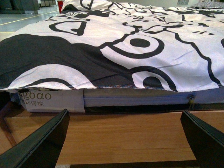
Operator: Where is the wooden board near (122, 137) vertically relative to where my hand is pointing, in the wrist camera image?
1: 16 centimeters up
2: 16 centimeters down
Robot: 2
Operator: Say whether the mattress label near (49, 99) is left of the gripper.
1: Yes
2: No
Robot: 1
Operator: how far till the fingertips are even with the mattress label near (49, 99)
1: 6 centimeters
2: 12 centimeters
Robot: 2
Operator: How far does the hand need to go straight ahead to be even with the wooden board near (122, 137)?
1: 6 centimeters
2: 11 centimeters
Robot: 2
